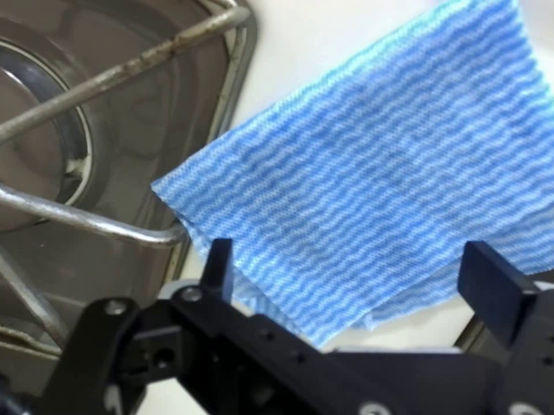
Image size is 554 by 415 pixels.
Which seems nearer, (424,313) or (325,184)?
(325,184)

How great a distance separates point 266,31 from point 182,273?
134 mm

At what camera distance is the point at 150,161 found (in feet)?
0.717

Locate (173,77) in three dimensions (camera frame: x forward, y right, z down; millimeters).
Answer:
(201, -49, -62)

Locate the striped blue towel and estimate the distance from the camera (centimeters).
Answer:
(373, 161), 20.0 centimeters

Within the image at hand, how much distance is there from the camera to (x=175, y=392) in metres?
0.267

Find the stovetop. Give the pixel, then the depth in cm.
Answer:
(292,45), 18.8 cm

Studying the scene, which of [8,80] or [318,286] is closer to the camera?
[8,80]

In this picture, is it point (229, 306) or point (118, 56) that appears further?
point (118, 56)

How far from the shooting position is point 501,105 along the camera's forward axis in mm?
190

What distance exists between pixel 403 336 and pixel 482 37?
0.164m

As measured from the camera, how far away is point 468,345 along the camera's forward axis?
25.2 centimetres

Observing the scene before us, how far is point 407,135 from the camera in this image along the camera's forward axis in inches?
7.66

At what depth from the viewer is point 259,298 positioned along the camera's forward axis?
234 mm

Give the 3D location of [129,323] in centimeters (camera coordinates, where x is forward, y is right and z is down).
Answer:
(10.0, -3.5, 2.8)

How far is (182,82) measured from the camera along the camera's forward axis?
0.201 m

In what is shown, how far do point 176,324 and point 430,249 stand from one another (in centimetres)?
15.2

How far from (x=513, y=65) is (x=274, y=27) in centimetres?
10.3

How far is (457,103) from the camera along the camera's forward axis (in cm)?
19.0
